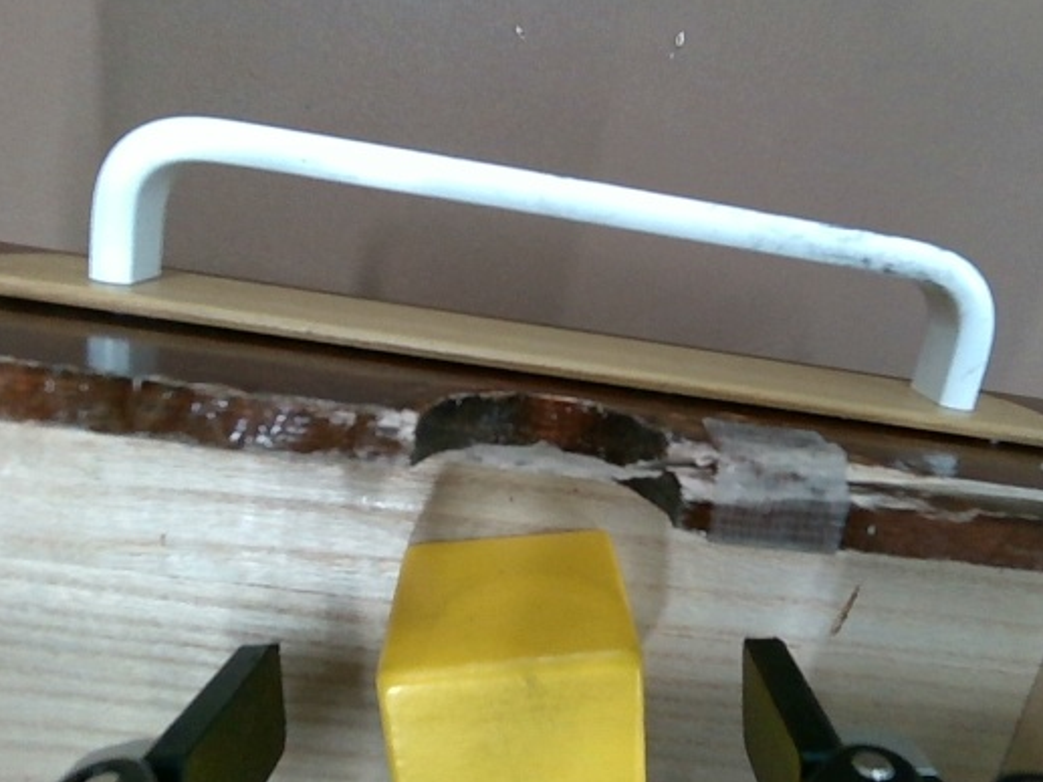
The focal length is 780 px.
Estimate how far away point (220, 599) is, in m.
0.182
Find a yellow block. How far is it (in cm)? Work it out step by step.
Position in the image: (509, 678)
Edge pixels: (380, 698), (640, 689)
Size in the image = sqrt((640 - 380)^2 + (698 - 689)^2) = 260 px
Physical size: about 4.7 cm
Distance from the camera = focal length * physical size / size in the image = 780 * 4.7 / 260 = 14.1 cm
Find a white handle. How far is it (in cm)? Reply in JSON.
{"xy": [132, 186], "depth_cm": 12.9}
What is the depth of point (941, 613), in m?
0.198
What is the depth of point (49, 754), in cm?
19.2
